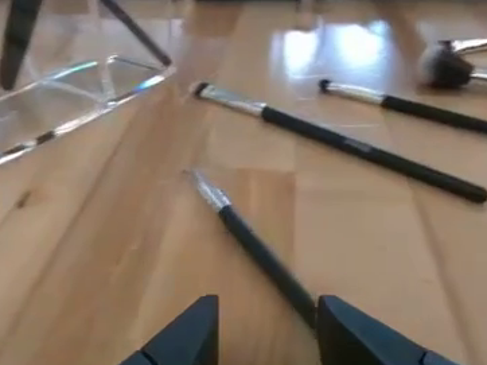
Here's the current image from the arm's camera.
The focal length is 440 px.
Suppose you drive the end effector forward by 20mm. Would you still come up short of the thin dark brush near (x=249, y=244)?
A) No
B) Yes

B

